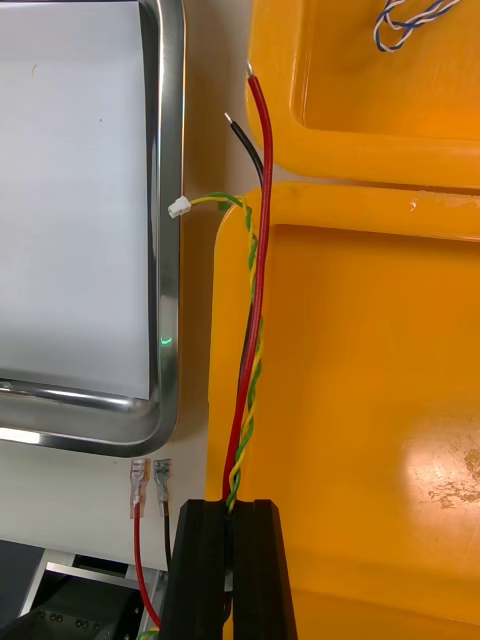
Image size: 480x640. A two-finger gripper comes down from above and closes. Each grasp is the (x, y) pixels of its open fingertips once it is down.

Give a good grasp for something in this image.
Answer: [[122, 520], [156, 524]]

